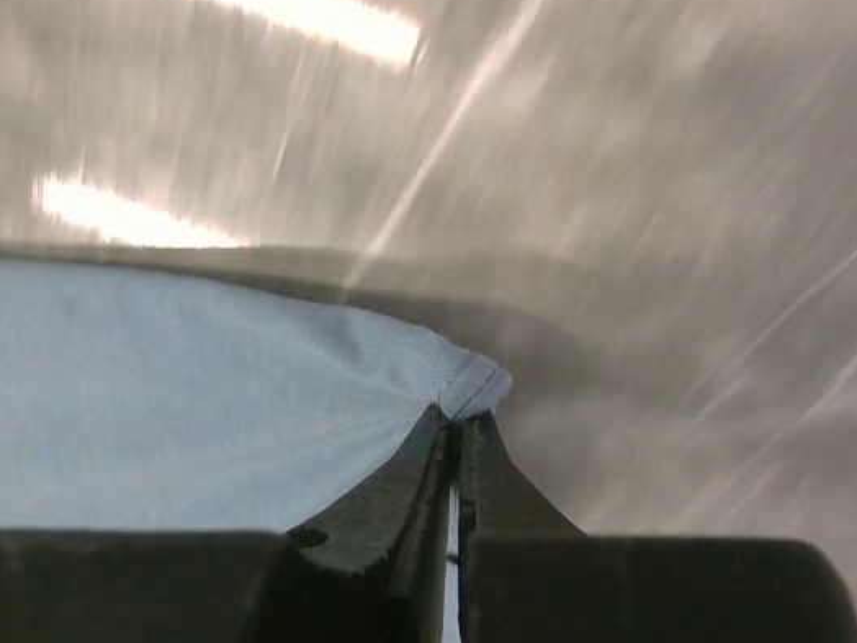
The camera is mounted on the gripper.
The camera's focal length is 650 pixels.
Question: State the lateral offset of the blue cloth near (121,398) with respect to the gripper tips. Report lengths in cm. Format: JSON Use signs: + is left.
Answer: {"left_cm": 10.1}

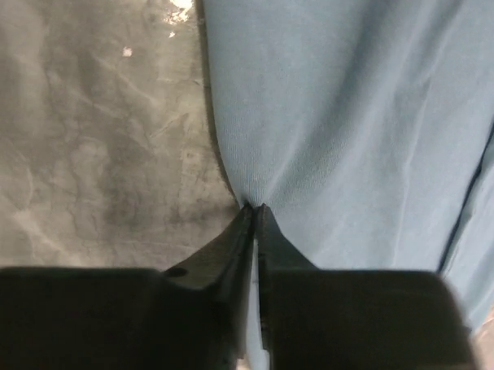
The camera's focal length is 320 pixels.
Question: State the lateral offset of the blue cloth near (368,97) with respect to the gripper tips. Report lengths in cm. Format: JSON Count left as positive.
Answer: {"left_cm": -5.2}

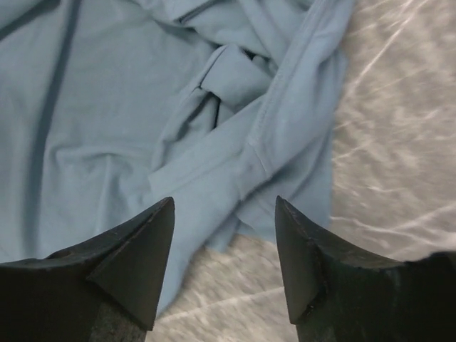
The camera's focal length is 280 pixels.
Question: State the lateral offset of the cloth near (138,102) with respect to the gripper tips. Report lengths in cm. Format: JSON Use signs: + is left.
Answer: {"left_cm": 8.8}

